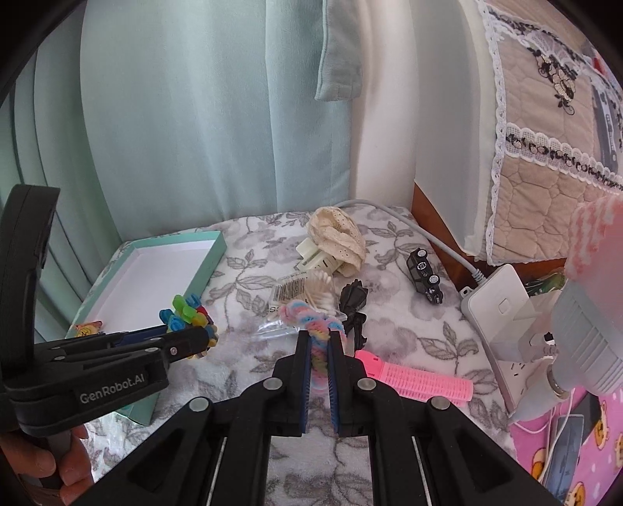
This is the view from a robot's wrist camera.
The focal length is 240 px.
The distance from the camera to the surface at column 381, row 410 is 6.2 centimetres.
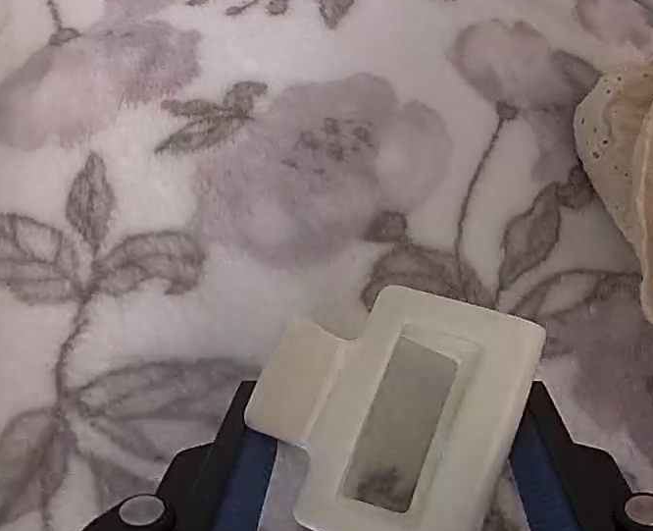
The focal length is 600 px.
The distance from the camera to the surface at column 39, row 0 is 17.5 centimetres.
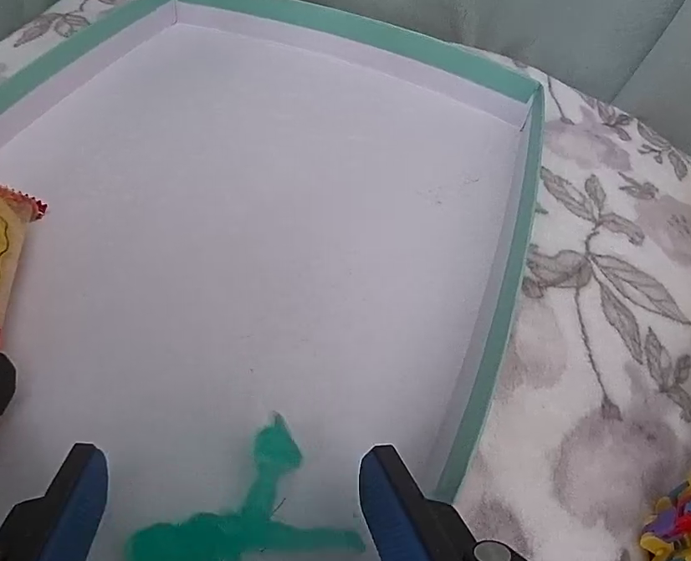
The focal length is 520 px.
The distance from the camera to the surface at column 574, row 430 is 16.4 centimetres.
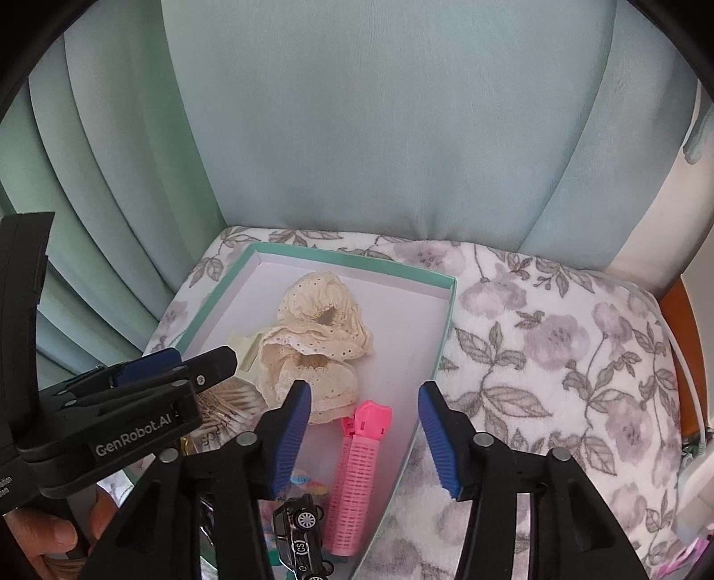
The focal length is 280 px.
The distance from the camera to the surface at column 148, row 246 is 25.1 centimetres.
